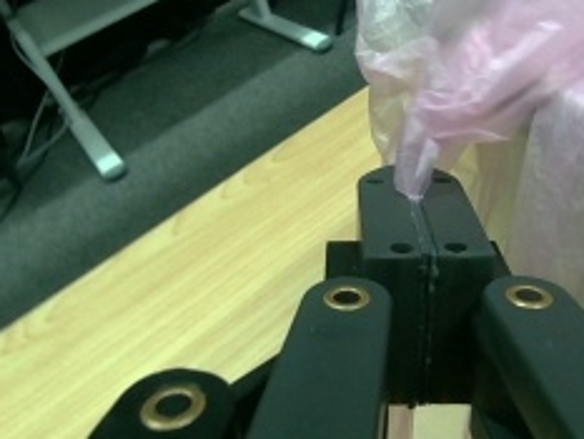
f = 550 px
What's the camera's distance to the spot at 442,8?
The depth is 122 millimetres.

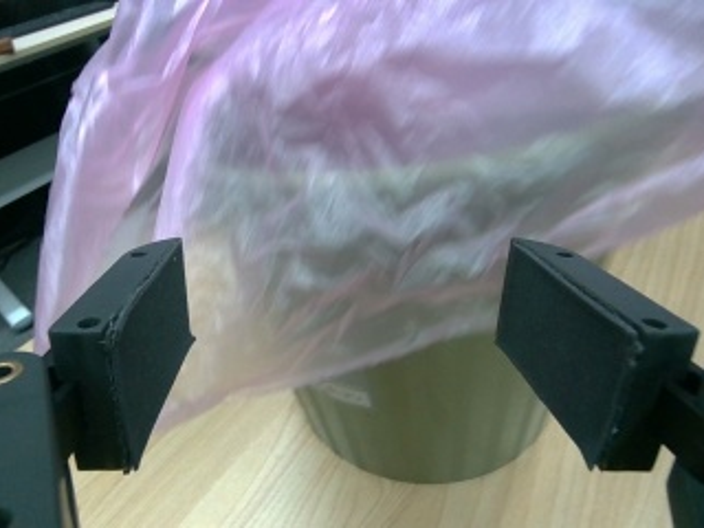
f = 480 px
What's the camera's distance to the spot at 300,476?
The depth is 273 millimetres.

